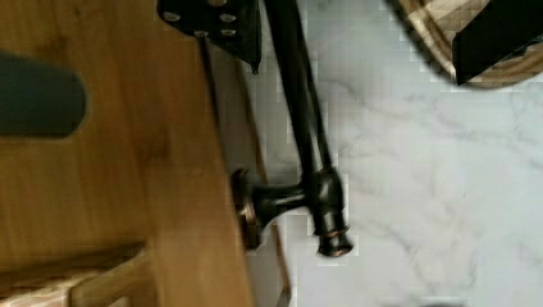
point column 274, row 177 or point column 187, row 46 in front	point column 187, row 46
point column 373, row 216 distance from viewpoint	333 millimeters
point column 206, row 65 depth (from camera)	225 millimeters
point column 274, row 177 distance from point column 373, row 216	90 millimeters
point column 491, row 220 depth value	321 millimeters
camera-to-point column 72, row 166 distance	231 millimeters
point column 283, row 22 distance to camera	256 millimeters
